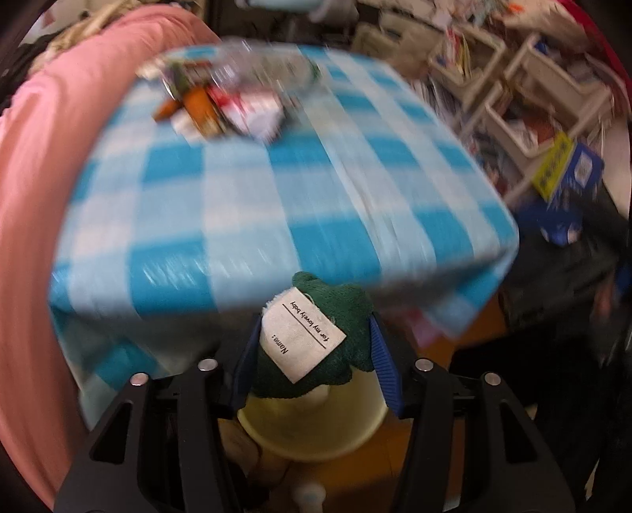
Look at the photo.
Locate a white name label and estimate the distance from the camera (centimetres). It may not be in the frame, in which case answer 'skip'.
[302, 335], 9 cm

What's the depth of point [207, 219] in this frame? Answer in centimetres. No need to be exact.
16

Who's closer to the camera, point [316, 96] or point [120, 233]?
point [120, 233]

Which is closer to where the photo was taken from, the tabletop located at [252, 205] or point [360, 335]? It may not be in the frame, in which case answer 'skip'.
point [360, 335]

